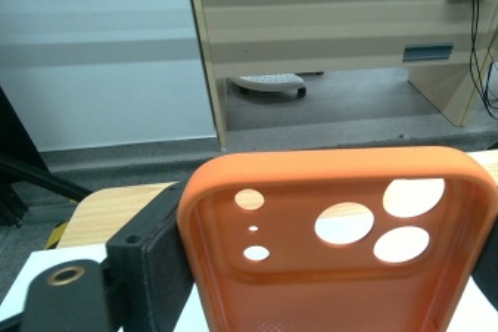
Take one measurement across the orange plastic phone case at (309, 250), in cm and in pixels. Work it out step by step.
Physical size ≈ 7.4 cm
Opposite edges: (186, 250), (479, 250)
Size in the image = 479 - 186 = 293 px
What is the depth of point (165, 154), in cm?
141.3
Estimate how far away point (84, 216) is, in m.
0.32
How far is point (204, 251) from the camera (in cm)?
8.3
